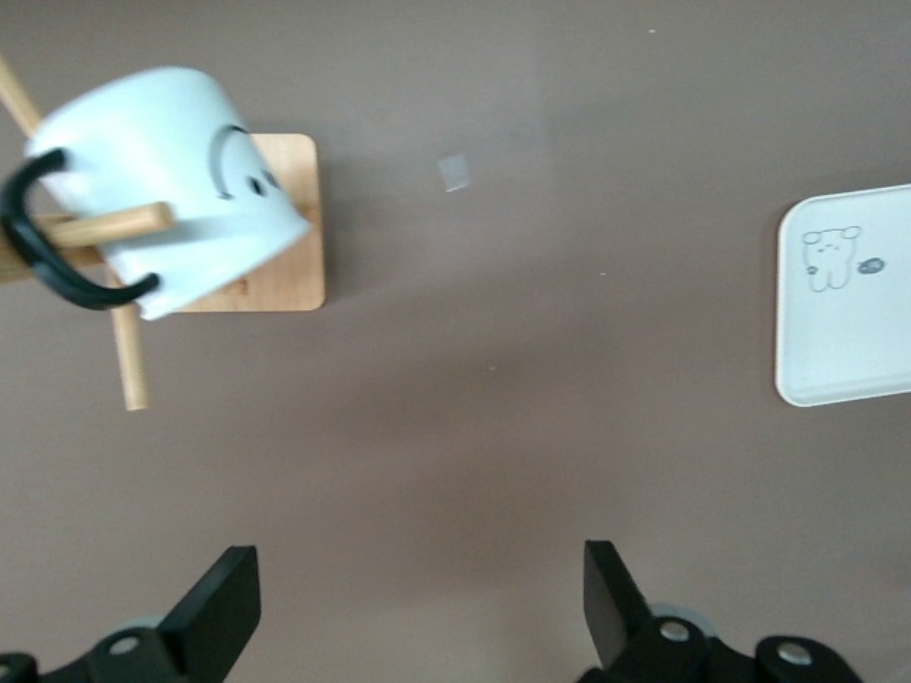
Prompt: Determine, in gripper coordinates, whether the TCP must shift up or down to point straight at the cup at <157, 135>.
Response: You'd move up.

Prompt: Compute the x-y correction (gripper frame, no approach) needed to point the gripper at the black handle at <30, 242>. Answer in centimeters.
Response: Go 15.1 cm left and 9.8 cm up.

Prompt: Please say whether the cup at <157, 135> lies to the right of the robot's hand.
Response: Nope.

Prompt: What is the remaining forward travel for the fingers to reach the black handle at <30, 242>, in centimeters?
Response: Roughly 4.9 cm.

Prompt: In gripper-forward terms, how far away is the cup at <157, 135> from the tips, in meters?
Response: That'd be 0.069 m.

